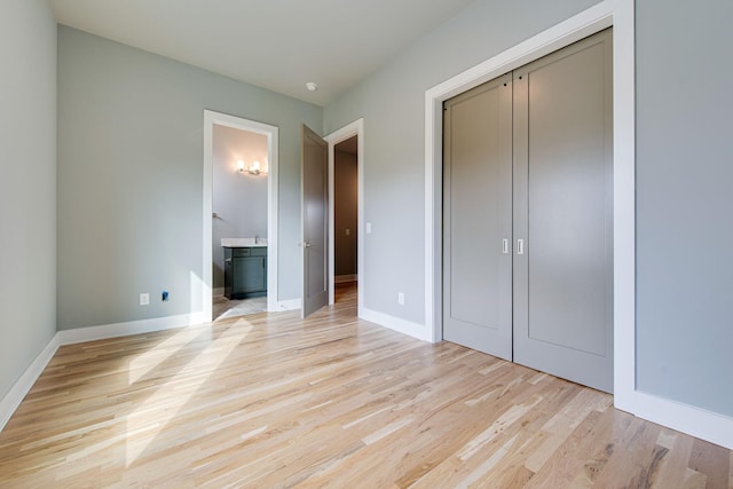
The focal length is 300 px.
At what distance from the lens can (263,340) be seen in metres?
2.85

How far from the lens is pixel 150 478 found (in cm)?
120

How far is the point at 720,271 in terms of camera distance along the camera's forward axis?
1418mm

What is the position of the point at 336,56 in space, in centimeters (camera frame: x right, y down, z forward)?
(-32, -196, 318)

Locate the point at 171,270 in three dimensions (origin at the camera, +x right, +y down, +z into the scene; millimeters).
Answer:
(-2082, 281, 3248)

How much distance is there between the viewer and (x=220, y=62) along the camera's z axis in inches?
130

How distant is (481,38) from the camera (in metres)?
2.39

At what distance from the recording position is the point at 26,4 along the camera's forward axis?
1.95 meters

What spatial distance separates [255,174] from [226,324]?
10.00 feet

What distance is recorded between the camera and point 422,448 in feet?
4.56

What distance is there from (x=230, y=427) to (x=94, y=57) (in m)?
3.55

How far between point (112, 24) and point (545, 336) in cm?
443

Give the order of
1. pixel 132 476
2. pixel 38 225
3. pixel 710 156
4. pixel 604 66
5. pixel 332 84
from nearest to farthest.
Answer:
pixel 132 476 → pixel 710 156 → pixel 604 66 → pixel 38 225 → pixel 332 84

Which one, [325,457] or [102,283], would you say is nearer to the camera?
[325,457]

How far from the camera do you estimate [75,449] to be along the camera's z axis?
1.37m

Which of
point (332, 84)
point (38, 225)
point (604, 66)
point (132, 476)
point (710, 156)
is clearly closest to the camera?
point (132, 476)

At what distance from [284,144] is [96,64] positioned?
1.92 m

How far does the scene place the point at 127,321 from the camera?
3.03m

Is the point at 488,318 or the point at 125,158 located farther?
the point at 125,158

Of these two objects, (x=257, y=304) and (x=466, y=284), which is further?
(x=257, y=304)

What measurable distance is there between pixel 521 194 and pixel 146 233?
11.6 ft

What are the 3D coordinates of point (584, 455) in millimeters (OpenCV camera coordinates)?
(965, 932, 1348)

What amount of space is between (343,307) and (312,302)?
0.55 m
